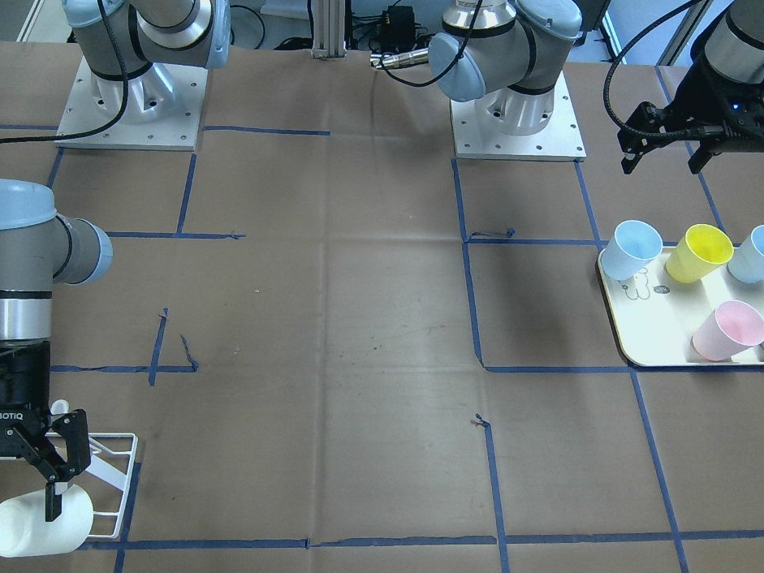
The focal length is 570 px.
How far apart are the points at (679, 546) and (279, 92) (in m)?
1.027
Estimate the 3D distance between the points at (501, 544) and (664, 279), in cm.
52.3
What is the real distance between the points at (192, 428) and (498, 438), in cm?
43.7
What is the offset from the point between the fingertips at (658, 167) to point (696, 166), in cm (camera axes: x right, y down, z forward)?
4.4, 0.1, -0.8
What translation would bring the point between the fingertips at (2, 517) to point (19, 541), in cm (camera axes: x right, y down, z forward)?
-1.0, 4.3, 4.2
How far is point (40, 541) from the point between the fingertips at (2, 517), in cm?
7.1
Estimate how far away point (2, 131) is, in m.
1.055
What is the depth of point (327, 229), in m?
0.983
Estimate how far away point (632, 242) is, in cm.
94.6
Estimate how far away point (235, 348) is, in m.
0.865
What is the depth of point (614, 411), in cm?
83.9
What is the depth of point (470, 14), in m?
0.867
